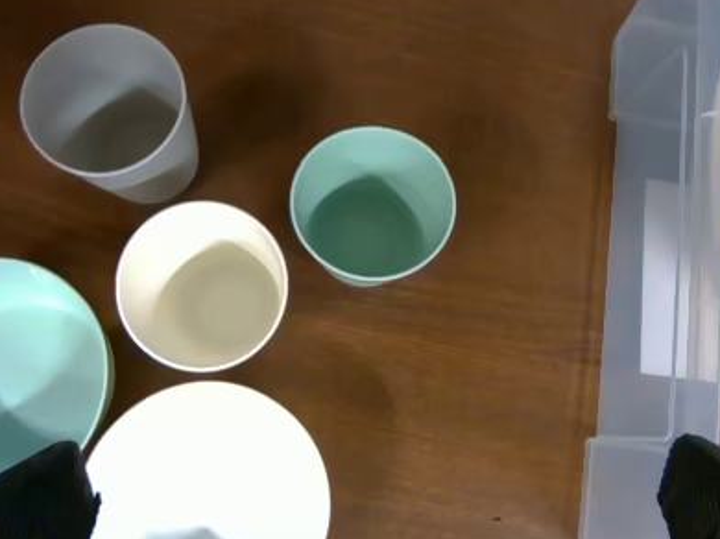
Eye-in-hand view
Input: How far is the green cup near x=372, y=185 from my fingertips in centimeters? A rough figure will do. Reply in plain English.
Output: Distance from the fingertips to the green cup near x=372, y=185: 27 cm.
